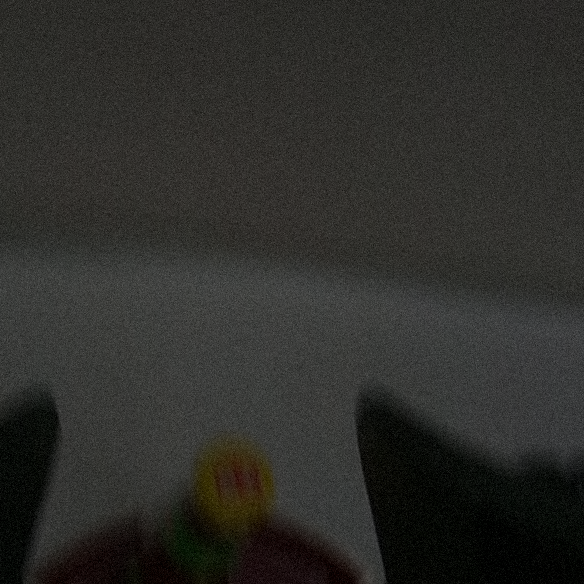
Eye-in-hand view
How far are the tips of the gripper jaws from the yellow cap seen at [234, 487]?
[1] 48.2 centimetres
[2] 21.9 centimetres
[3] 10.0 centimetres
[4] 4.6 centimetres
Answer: 3
